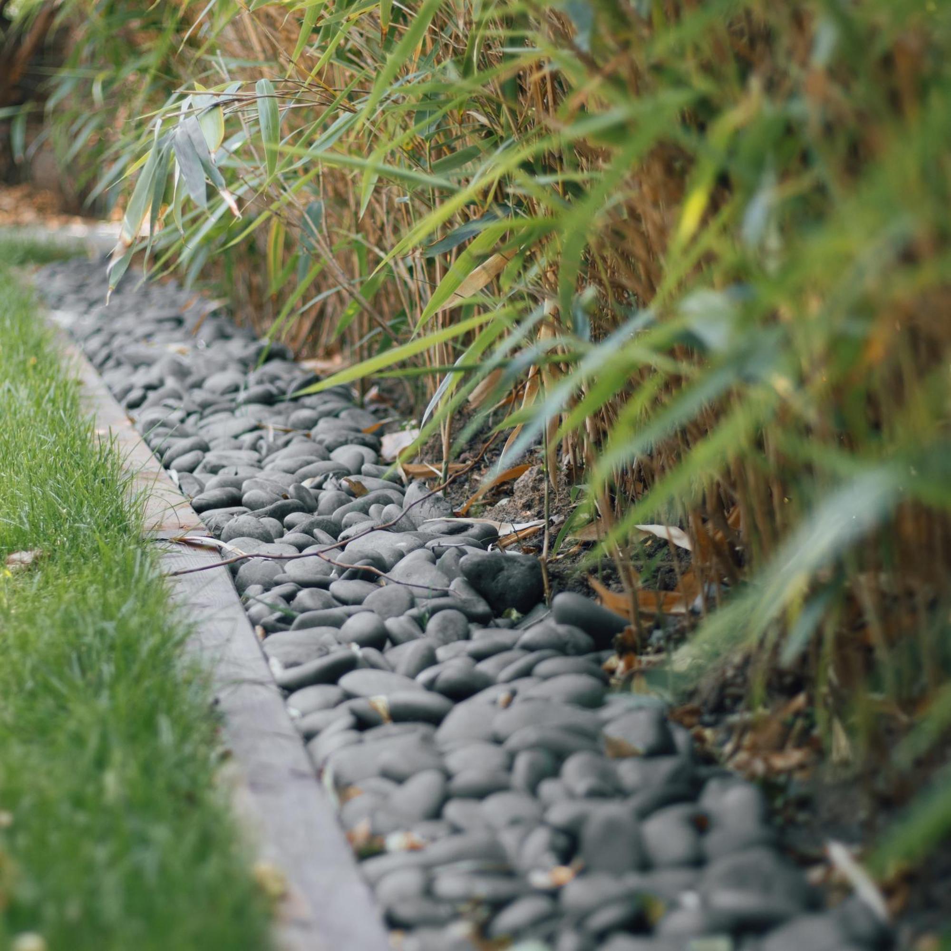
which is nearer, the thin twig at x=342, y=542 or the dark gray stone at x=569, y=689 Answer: dark gray stone
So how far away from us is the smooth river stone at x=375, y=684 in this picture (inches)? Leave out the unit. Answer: 52.1
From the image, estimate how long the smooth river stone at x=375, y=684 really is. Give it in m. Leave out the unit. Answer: 0.068
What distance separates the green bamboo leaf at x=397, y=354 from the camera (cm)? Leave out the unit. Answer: 124.5
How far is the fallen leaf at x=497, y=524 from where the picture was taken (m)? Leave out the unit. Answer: 1.651
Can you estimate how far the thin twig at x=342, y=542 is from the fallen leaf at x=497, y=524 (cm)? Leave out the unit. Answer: 15.9
